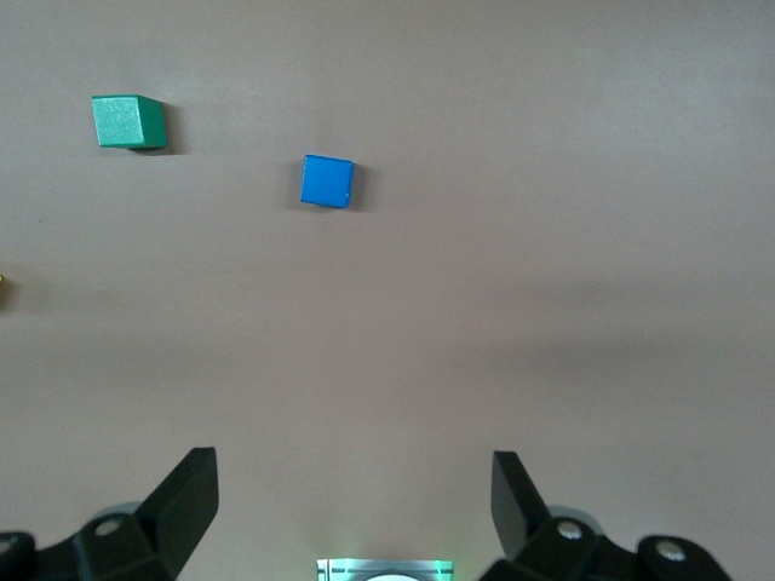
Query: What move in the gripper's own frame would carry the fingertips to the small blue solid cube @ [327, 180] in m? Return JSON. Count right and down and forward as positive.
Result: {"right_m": -0.053, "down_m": -0.138, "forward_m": 0.351}
